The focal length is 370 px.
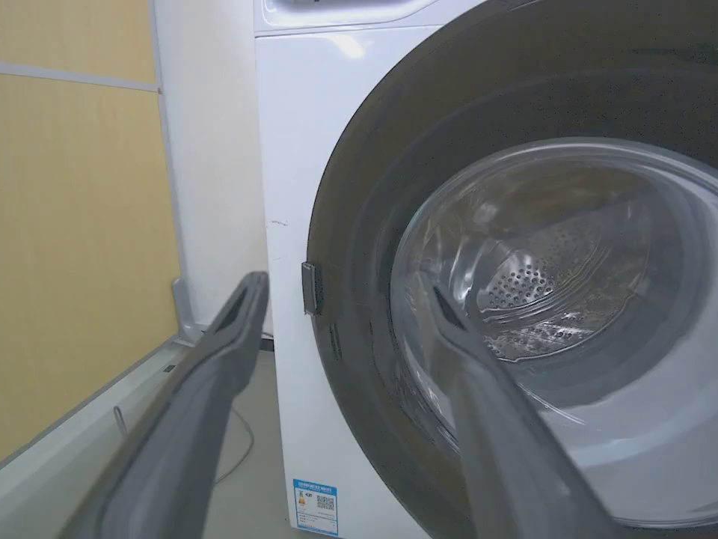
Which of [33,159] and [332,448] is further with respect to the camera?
[33,159]

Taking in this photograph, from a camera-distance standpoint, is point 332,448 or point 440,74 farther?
point 332,448

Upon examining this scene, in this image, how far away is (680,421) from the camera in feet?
1.350

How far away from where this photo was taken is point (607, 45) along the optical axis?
0.274m

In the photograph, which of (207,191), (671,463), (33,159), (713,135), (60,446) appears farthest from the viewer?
(207,191)

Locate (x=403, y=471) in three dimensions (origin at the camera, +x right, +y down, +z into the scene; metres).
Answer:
(0.051, 0.233, 0.426)

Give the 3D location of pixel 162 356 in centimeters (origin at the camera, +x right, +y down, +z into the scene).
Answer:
(-58.6, 26.1, 107.2)

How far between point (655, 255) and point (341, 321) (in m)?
0.337

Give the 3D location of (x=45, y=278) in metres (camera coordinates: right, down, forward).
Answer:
(-0.623, 0.019, 0.692)

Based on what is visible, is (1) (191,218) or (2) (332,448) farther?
(1) (191,218)

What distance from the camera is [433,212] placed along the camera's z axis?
1.275 feet

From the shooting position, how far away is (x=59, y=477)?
0.719 m

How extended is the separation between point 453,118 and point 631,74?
138 mm

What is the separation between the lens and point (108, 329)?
85.7cm

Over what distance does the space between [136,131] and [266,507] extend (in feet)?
2.866

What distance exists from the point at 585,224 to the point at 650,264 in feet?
0.257

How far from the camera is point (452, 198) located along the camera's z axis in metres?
0.383

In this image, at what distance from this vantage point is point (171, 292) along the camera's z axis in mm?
1052

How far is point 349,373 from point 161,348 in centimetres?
85.0

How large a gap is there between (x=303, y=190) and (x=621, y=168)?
0.313 m

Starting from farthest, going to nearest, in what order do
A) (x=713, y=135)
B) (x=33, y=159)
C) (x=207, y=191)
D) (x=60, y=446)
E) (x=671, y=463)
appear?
1. (x=207, y=191)
2. (x=60, y=446)
3. (x=33, y=159)
4. (x=671, y=463)
5. (x=713, y=135)

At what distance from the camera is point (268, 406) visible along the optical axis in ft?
2.999

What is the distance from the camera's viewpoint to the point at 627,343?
0.411 m
